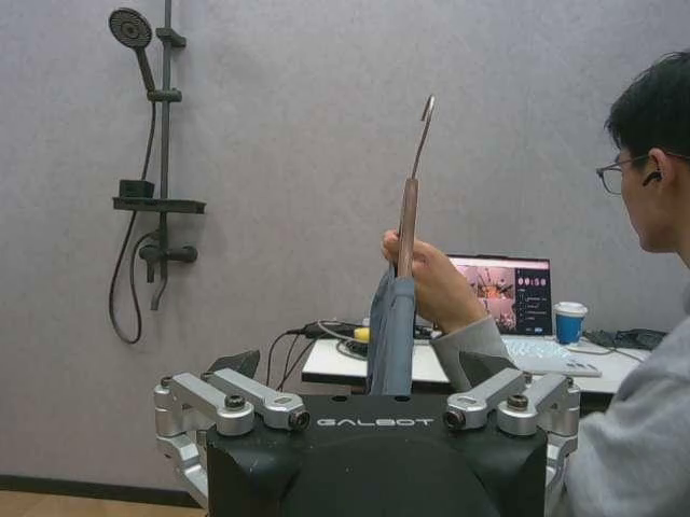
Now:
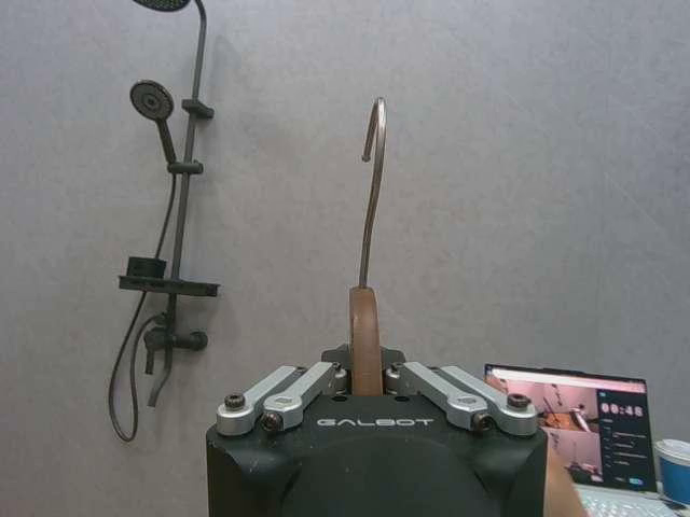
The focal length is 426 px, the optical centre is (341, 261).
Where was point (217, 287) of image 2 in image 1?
[204, 205]
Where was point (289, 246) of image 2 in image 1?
[266, 166]
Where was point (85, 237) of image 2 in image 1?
[68, 164]
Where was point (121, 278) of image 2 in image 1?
[115, 199]
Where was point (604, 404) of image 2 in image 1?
[520, 278]
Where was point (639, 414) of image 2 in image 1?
[544, 283]
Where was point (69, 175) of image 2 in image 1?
[42, 102]
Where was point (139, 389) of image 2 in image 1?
[140, 297]
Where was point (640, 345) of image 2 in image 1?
[549, 237]
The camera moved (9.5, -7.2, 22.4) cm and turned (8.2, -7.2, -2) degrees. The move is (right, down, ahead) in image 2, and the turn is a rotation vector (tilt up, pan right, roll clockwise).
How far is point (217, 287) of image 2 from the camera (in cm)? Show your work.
In image 1: (204, 205)
Lens distortion: small
Without the rotation = (204, 205) rotated by (-8.2, 7.2, 2) degrees = (263, 263)
Shift in x = 263 - 217 = 46 px
Pixels from centre = 263 - 341 = -78 px
Depth = (focal length · move right - pixels from centre · move ahead) / shift = (426 · 9.5 - (-78) · 22.4) / 46 = (4047 - (-1747.2)) / 46 = 5794.2 / 46 = 126.0 cm
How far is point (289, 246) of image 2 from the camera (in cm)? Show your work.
In image 1: (266, 166)
Lens distortion: small
Without the rotation = (266, 166) rotated by (-8.2, 7.2, 2) degrees = (324, 228)
Shift in x = 324 - 289 = 35 px
Pixels from centre = 324 - 341 = -17 px
Depth = (focal length · move right - pixels from centre · move ahead) / shift = (426 · 9.5 - (-17) · 22.4) / 35 = (4047 - (-380.8)) / 35 = 4427.8 / 35 = 126.5 cm
